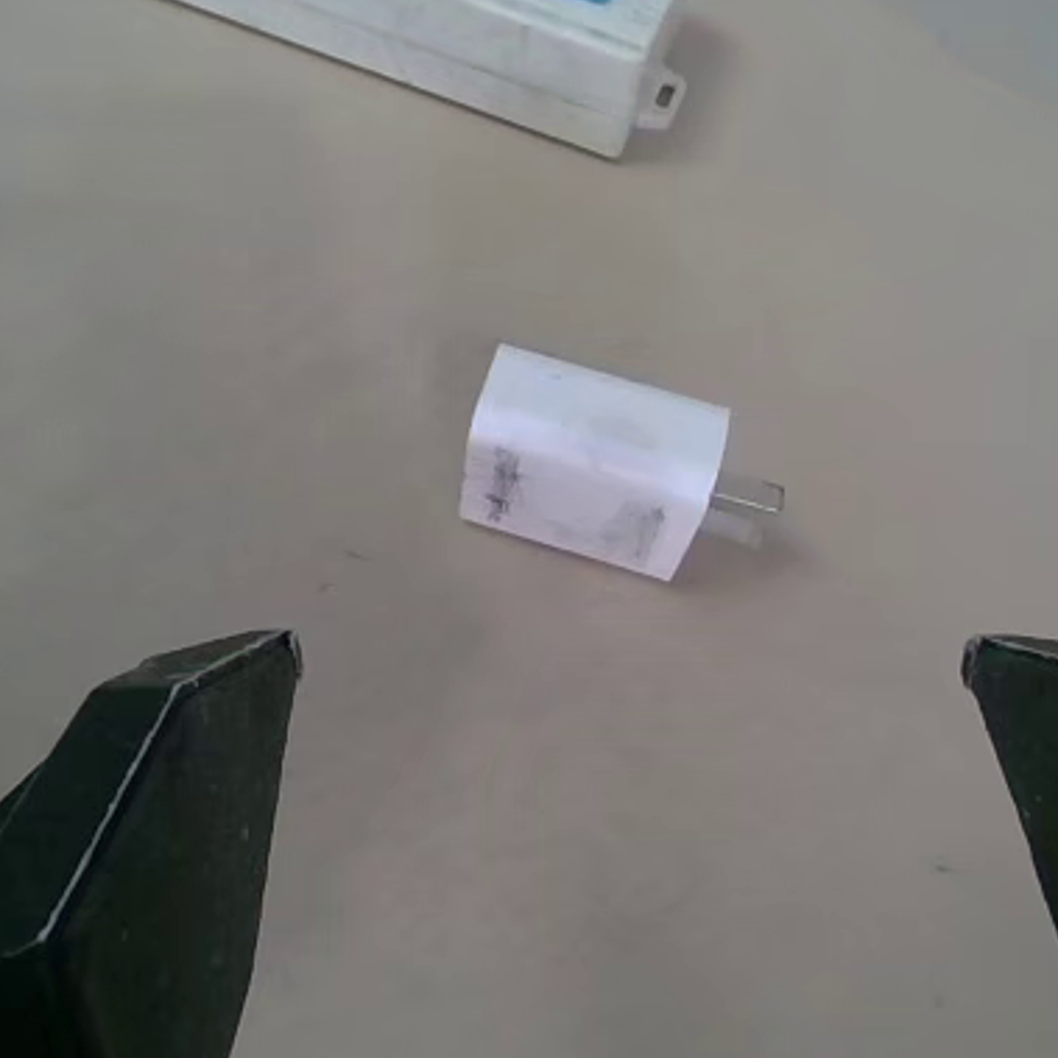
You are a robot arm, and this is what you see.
> Determine whether the white charger at <595, 464> is narrower than 2cm. (Y/N)
N
> Estimate the camera's range to the white charger at <595, 464>.
The depth is 20.3cm.
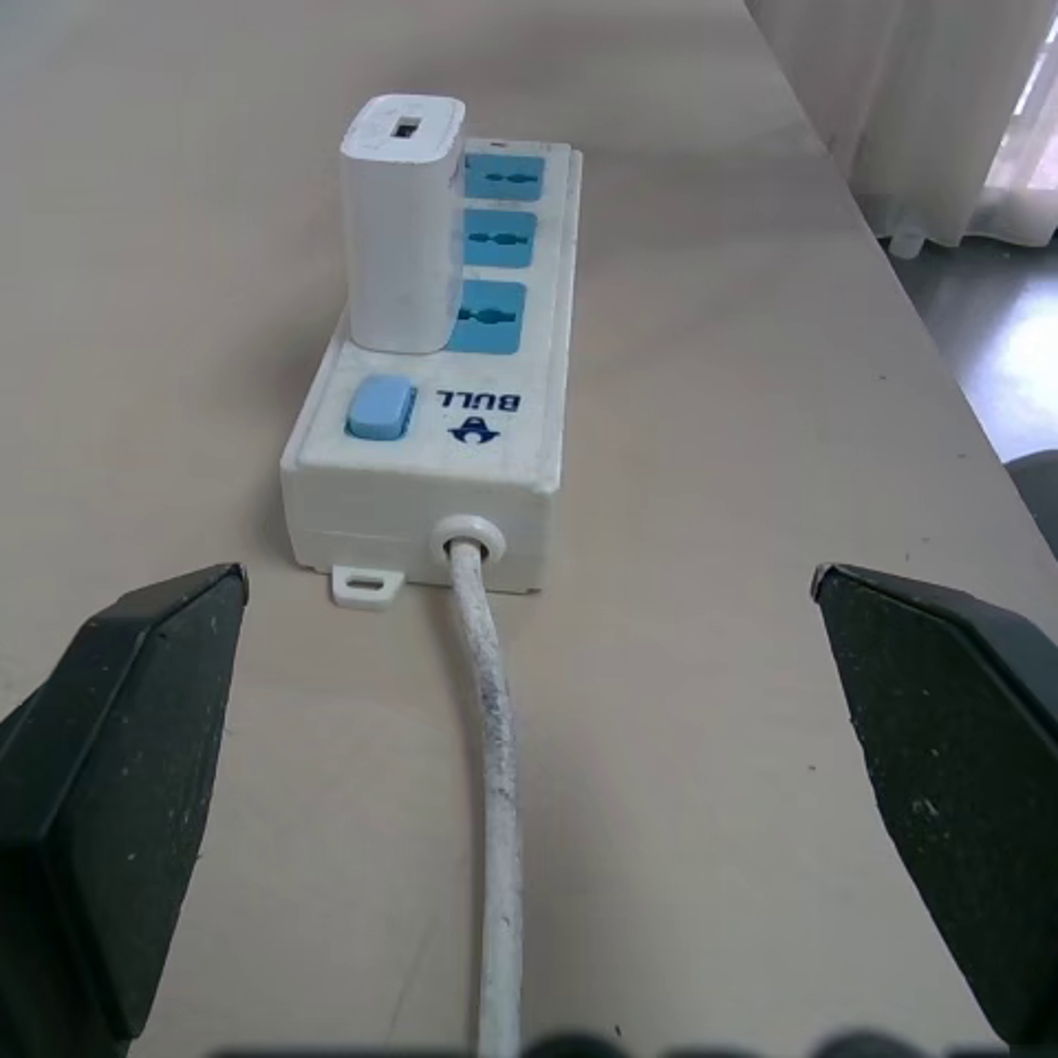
> Estimate the camera's range to the power strip.
The depth is 17.4cm.
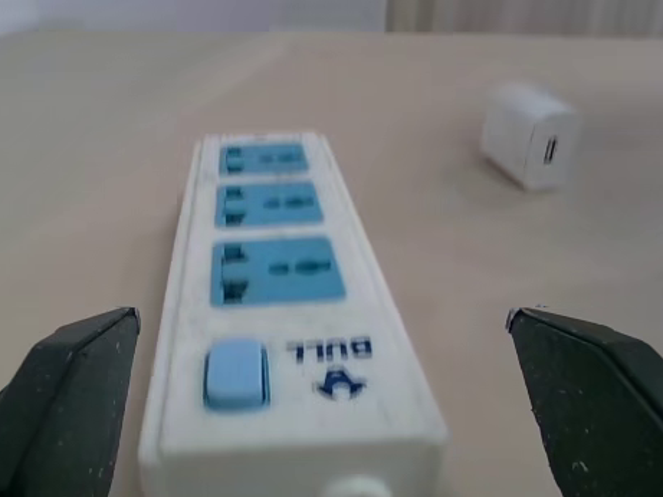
> Estimate the camera's range to the white charger at <532, 129>.
The depth is 24.2cm.
